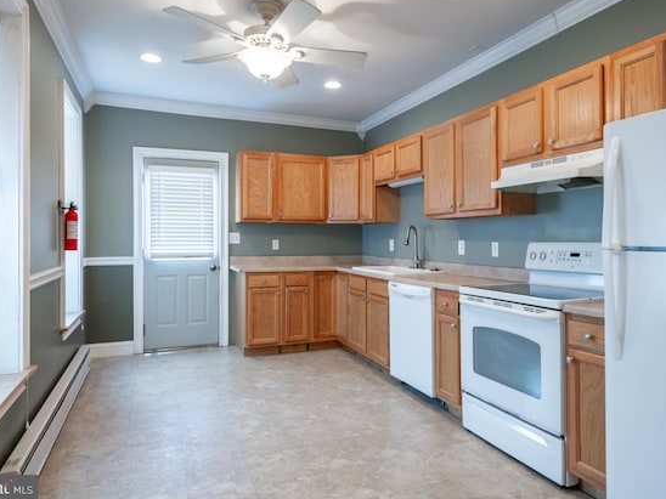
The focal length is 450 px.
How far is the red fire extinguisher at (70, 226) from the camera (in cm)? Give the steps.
Endpoints: (71, 202), (71, 251)
Real size ≈ 35.1 cm
Size in pixels = 251 - 202 = 49 px
Depth = focal length * real size / size in pixels = 450 * 35.1 / 49 = 322.3 cm
